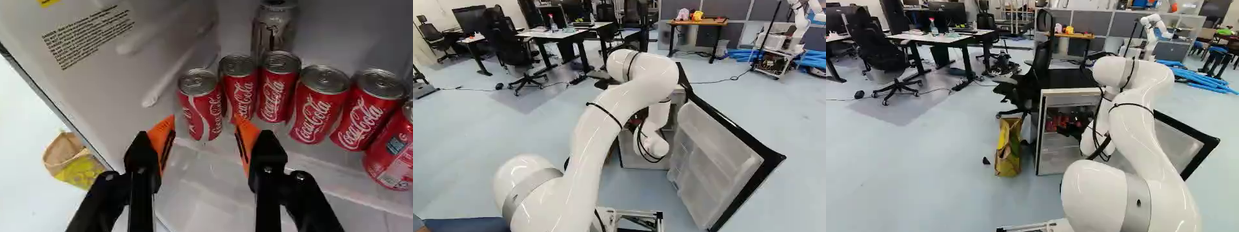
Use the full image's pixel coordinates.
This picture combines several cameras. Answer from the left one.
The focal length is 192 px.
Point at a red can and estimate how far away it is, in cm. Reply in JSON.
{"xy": [200, 104], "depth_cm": 24.2}
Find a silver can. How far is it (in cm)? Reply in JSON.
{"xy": [274, 27], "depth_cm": 28.6}
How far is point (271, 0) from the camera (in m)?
0.29
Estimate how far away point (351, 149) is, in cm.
25.5
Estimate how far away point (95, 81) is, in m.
0.19
